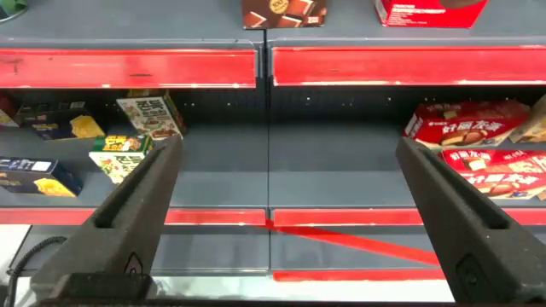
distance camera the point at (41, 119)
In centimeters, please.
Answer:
69.5 centimetres
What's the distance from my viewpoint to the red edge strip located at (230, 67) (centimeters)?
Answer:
30.8 centimetres
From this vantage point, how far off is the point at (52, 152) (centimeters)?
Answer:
72.9 centimetres
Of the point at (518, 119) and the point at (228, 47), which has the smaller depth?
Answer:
the point at (228, 47)
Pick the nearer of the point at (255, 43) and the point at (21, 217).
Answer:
the point at (255, 43)
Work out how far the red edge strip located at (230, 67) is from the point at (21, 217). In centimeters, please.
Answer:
69.3 centimetres
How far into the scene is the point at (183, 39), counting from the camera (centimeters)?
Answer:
30.4 centimetres
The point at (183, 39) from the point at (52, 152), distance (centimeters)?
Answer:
64.8 centimetres
